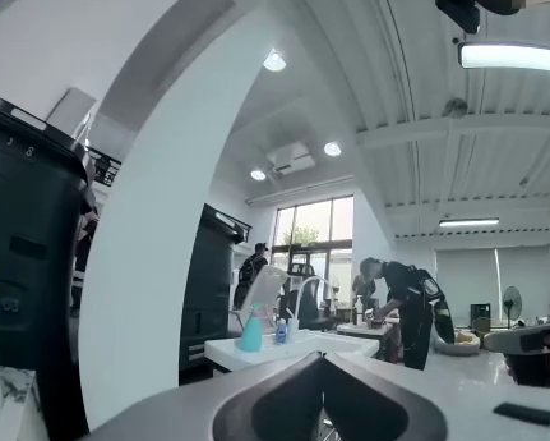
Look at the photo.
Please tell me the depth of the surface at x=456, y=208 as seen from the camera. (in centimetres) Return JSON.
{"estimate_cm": 259.8}

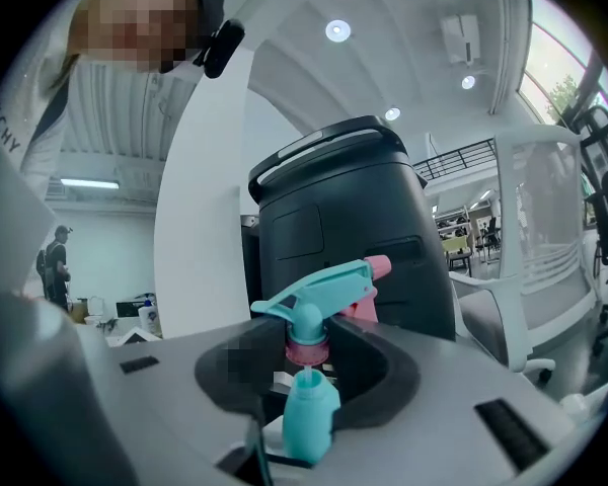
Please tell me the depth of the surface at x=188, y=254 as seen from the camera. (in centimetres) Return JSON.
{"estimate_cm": 33.3}

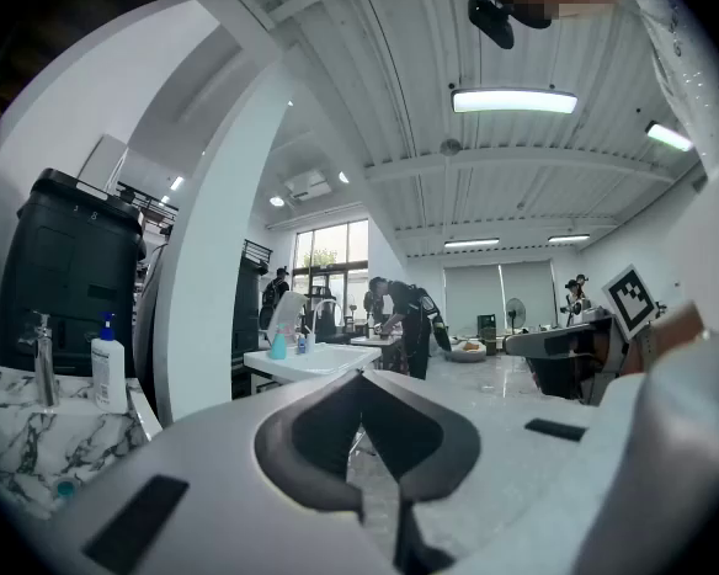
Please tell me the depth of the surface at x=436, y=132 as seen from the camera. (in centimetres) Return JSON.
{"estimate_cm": 156.8}

